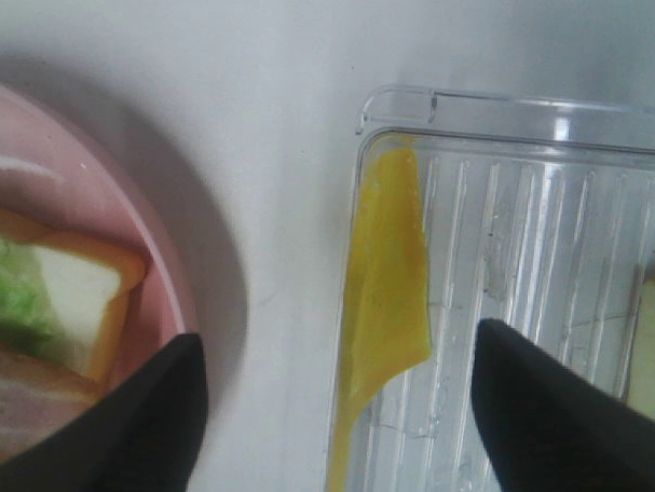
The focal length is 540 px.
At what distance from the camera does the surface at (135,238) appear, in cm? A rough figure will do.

20 cm

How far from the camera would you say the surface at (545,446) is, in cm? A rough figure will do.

9 cm

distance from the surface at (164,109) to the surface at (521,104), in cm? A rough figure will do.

13 cm

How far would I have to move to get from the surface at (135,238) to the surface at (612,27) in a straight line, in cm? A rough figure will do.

18 cm

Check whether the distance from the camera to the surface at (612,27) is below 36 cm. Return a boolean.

true

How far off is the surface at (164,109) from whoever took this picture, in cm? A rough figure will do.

20 cm

